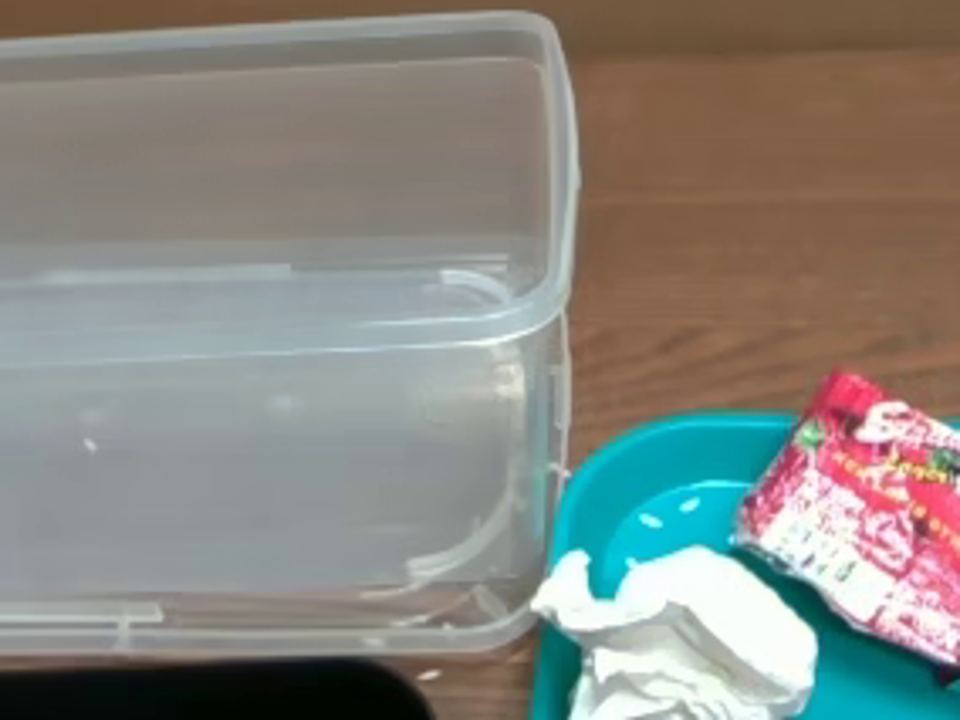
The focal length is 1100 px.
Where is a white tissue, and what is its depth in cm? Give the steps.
Location: (698, 647)
Edges: (576, 691), (809, 691)
Size in pixels = 809 − 576 = 233 px
True size ≈ 5.1 cm
Depth = focal length × true size / size in pixels = 1100 × 5.1 / 233 = 24.1 cm
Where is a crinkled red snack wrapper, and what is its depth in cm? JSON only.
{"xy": [894, 512], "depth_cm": 29.2}
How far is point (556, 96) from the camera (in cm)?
33.5
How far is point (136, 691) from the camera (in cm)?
23.7
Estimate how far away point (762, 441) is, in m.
0.33
